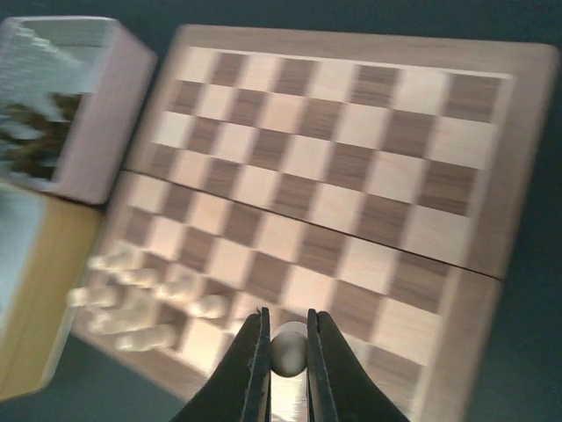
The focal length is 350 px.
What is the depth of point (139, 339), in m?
0.222
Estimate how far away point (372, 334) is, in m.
0.203
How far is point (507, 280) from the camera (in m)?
0.205
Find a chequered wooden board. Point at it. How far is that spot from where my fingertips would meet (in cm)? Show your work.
Where the fingertips would meet: pixel (287, 331), depth ≈ 9.6 cm
Chequered wooden board: pixel (371, 151), depth ≈ 22.5 cm
Forward = object depth - fingertip depth = 22.5 - 9.6 = 12.9 cm
Right of the fingertips ≈ 5.9 cm
Down from the fingertips ≈ -7.3 cm
Distance = √(forward² + right² + down²) = √(12.9² + 5.9² + (-7.3)²) = 16.0 cm
